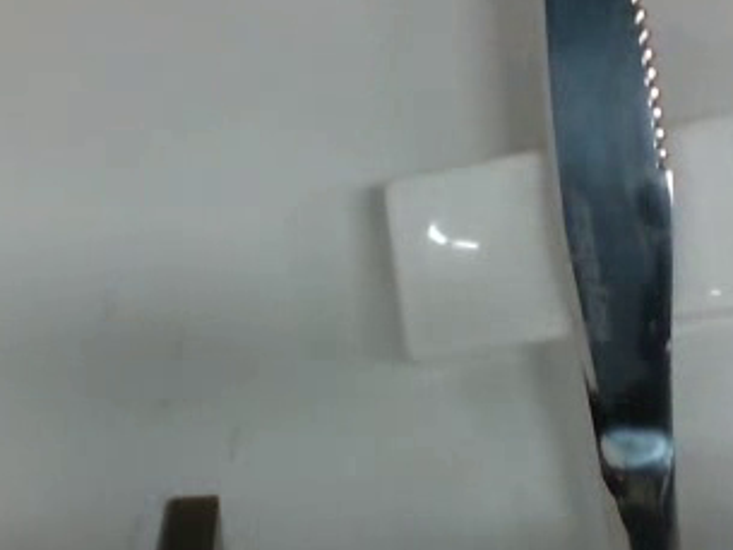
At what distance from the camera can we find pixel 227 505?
0.26m

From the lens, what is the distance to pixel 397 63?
0.26m

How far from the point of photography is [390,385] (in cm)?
25.7

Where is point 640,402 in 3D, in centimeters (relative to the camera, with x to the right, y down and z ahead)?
(4.4, 2.1, 23.5)

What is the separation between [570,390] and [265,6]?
0.292 ft

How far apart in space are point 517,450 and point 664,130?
0.06 metres

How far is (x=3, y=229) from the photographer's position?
27.5 cm

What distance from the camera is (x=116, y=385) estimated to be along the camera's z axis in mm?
268

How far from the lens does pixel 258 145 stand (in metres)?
0.27

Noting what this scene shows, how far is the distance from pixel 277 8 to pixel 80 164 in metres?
0.05

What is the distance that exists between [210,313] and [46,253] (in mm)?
34

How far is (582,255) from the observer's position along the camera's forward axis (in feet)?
0.77

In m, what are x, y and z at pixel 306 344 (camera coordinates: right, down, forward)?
(-0.011, 0.013, 0.261)

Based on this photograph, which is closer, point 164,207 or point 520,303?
point 520,303

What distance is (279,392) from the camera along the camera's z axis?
0.858 feet

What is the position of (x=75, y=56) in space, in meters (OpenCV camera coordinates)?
(-0.055, -0.041, 0.275)

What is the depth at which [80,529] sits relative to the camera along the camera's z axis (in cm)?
26.7

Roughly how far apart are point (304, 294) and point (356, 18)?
50 mm

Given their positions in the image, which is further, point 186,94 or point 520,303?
point 186,94

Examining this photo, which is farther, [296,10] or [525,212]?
[296,10]
